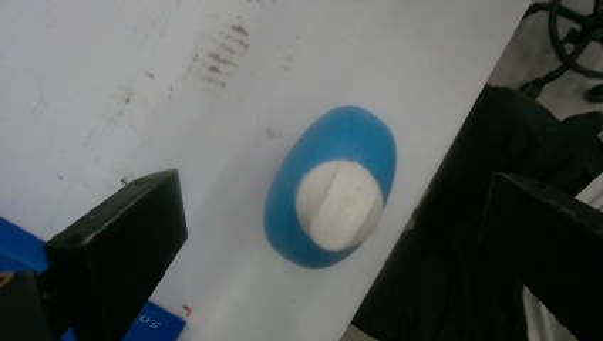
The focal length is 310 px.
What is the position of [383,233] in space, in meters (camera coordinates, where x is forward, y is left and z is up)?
(0.309, -0.081, -0.063)

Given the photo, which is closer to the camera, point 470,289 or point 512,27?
point 512,27

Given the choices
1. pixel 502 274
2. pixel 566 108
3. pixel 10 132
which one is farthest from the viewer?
pixel 566 108

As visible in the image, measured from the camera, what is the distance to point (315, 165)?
0.123m

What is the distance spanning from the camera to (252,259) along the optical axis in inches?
11.70

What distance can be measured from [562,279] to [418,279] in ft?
1.274

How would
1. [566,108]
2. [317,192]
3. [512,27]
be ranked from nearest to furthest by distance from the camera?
[317,192] < [512,27] < [566,108]

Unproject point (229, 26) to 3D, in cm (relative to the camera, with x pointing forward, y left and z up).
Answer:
(29.5, 6.9, 13.9)

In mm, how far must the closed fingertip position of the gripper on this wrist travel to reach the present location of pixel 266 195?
190

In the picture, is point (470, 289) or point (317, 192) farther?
point (470, 289)

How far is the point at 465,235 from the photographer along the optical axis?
1.399ft

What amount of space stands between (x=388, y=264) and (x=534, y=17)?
45.18 inches

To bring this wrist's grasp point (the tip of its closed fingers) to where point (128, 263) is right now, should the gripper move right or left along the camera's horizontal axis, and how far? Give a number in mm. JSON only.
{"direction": "left", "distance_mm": 49}

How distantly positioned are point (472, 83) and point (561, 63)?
1094 millimetres

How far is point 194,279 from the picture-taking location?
0.293 m

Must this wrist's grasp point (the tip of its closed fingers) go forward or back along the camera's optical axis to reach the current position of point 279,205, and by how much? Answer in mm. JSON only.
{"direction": "forward", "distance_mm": 19}

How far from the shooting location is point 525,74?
107.0 cm

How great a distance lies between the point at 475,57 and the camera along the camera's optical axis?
31.6 centimetres

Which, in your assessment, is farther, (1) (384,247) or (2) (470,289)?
(2) (470,289)

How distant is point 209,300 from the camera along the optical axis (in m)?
0.294

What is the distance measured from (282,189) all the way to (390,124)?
0.681 ft

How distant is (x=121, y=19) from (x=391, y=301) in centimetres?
45.3

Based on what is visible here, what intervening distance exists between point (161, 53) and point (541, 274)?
319 mm

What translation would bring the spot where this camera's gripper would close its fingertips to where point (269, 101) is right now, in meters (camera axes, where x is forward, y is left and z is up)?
(0.185, 0.041, 0.074)

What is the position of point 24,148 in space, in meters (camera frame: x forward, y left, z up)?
(0.280, 0.253, 0.020)

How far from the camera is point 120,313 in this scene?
67 millimetres

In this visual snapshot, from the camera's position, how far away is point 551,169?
0.402m
